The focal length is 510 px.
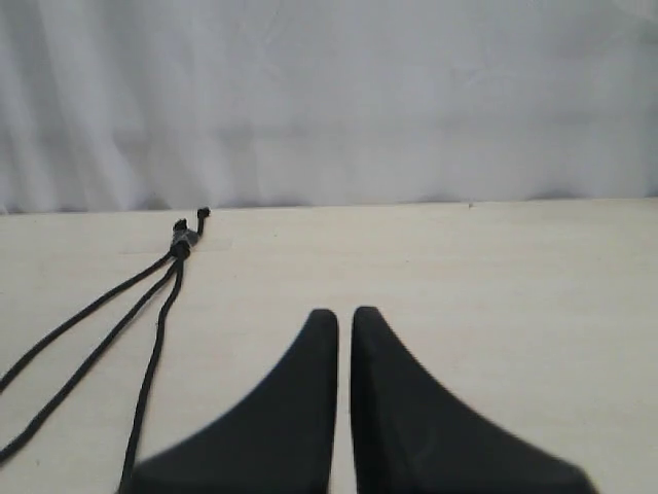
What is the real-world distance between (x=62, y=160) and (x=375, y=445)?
0.806m

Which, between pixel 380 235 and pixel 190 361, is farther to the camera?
pixel 380 235

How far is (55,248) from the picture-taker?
2.218 ft

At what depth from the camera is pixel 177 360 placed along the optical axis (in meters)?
0.456

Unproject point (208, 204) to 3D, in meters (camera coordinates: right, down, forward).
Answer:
(-0.183, -0.033, 0.776)

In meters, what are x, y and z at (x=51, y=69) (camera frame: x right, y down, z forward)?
(-0.377, -0.214, 0.699)

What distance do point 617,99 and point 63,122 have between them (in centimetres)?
75.5

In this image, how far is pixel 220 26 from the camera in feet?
2.165

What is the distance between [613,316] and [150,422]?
0.417m

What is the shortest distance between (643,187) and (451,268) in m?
0.344

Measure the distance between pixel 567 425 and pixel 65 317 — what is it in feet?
1.555

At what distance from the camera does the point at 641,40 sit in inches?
24.63

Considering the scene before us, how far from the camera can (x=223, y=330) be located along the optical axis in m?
0.491

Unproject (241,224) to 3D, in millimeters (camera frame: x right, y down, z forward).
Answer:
(-122, -1, 710)

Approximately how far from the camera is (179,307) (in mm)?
532

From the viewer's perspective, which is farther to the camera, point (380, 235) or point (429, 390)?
point (380, 235)

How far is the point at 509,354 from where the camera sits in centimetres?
43.8

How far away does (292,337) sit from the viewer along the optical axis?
1.559 ft

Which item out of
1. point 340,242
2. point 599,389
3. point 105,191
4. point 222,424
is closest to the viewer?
point 222,424

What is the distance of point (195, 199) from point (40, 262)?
8.84 inches

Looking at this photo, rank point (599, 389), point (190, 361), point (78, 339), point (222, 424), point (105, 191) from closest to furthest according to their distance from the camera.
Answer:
1. point (222, 424)
2. point (599, 389)
3. point (190, 361)
4. point (78, 339)
5. point (105, 191)

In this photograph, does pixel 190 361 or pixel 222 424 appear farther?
pixel 190 361

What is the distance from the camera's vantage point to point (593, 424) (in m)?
0.368
